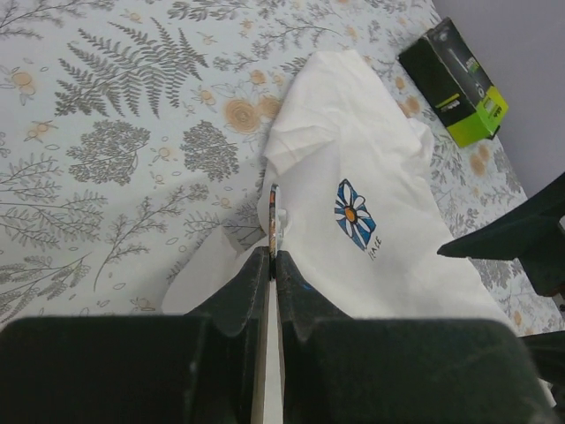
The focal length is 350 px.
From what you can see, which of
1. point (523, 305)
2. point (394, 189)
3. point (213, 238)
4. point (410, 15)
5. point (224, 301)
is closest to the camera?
point (224, 301)

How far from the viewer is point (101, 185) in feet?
0.94

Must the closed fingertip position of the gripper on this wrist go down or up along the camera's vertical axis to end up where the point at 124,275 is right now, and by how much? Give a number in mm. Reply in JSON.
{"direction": "down", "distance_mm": 30}

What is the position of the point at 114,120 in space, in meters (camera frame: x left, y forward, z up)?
(0.142, 0.304, 0.084)

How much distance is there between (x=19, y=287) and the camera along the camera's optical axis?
0.796 ft

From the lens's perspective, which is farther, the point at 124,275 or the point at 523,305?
the point at 523,305

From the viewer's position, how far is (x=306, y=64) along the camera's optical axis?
0.42 metres

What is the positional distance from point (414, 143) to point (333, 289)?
0.25m

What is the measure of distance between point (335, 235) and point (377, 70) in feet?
0.91

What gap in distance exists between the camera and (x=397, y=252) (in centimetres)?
43.0

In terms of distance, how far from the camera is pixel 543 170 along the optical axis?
0.63m

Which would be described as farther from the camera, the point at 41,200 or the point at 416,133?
the point at 416,133

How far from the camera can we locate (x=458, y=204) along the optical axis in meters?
0.53

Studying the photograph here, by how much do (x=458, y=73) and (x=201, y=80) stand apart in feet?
1.29

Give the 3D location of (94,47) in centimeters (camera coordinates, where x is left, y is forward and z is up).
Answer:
(16.5, 31.1, 15.3)

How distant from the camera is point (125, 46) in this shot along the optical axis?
0.33m

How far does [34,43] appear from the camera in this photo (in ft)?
0.94

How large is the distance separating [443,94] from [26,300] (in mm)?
574

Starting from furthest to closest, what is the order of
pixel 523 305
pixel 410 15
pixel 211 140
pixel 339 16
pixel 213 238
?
1. pixel 410 15
2. pixel 523 305
3. pixel 339 16
4. pixel 211 140
5. pixel 213 238

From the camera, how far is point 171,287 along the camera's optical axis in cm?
28.7

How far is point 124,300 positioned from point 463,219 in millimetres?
482

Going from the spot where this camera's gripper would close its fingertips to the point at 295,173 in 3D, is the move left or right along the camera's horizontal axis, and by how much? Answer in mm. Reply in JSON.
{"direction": "right", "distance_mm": 23}

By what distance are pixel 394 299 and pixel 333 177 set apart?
6.35 inches

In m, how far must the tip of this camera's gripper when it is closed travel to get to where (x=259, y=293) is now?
0.05

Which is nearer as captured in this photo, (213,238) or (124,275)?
(124,275)

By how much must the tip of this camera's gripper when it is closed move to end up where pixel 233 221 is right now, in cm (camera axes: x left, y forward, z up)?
(3.9, 18.6, 1.2)

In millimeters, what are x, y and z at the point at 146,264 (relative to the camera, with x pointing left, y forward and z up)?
(108, 287, -41)
